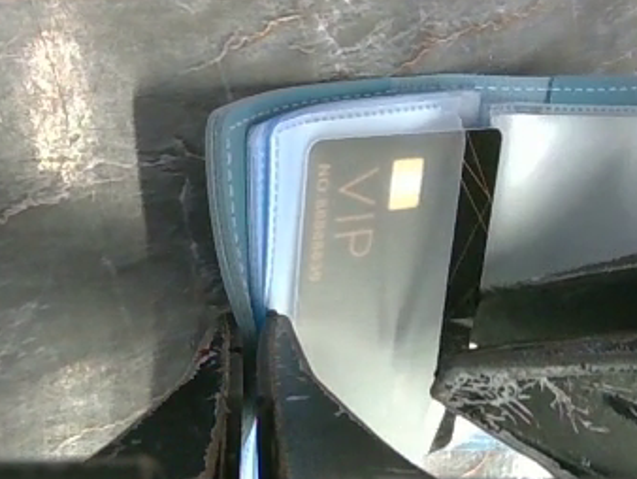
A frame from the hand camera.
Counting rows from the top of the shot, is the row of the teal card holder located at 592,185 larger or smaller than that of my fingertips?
smaller
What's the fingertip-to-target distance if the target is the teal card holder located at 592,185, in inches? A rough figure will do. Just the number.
4
